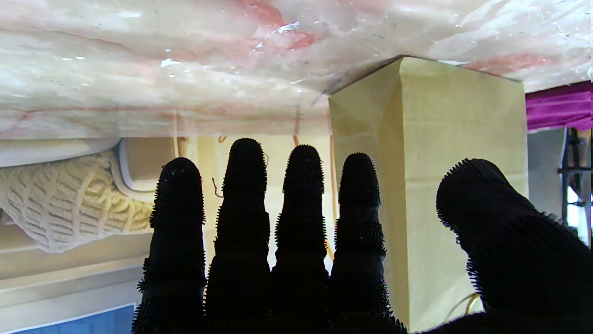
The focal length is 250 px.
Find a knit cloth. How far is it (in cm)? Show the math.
Pixel: (65, 203)
Edges: (68, 159), (82, 244)
Size in pixels = √((82 − 68)² + (244 − 159)²) = 86 px
Physical size ≈ 15.8 cm
Distance from the camera = focal length × physical size ÷ size in pixels = 250 × 15.8 ÷ 86 = 45.9 cm
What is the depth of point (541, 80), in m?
0.301
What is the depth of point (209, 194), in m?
0.541
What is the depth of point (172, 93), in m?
0.259
